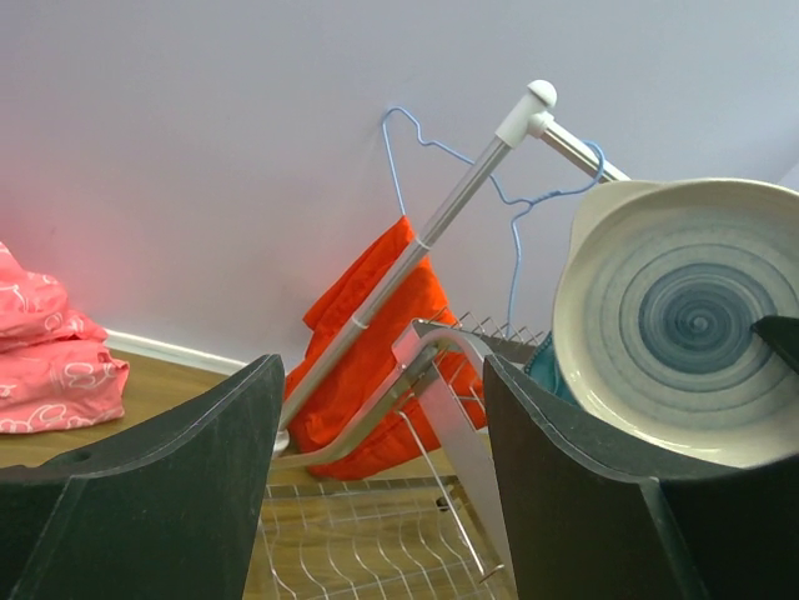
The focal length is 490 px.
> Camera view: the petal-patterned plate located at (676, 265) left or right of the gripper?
Right.
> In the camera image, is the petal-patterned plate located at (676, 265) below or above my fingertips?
Above.
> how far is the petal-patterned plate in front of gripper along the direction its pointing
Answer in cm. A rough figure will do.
About 15 cm.
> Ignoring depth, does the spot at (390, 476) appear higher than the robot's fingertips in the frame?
No.
